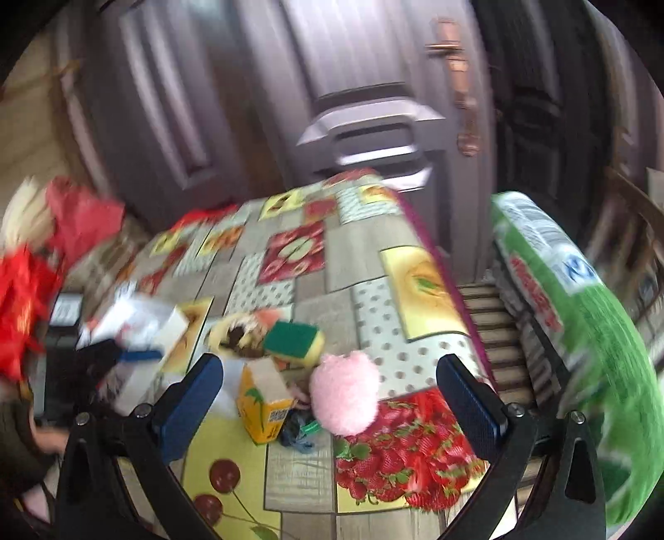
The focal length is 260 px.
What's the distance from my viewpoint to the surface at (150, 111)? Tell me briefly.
Roughly 671 mm from the viewpoint.
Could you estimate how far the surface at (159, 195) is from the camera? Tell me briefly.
About 908 mm from the camera.
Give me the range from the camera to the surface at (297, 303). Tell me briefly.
Roughly 349 mm from the viewpoint.
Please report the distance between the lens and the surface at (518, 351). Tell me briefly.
The depth is 357 mm.
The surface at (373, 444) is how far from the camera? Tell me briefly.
Maybe 187 mm.
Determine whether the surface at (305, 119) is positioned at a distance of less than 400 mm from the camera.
nope
